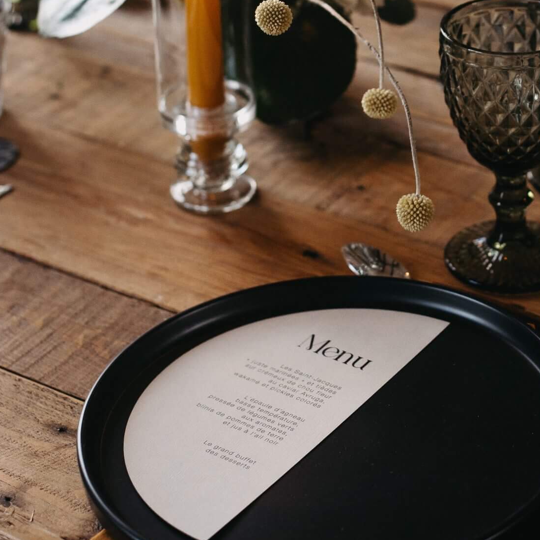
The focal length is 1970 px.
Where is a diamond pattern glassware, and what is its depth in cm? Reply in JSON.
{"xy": [509, 127], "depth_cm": 109.9}
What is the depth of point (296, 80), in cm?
125.7
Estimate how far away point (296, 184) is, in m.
1.24
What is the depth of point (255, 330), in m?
1.08
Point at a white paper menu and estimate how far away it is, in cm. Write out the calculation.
Position in the image: (258, 406)
Opposite edges: (134, 486), (411, 313)
Size in pixels = sqrt((411 - 134)**2 + (486 - 313)**2) = 327 px
True size ~ 17.0 cm
Distance = focal length * true size / size in pixels = 1970 * 17.0 / 327 = 102.4 cm
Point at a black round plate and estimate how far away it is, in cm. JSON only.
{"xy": [372, 462], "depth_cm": 99.1}
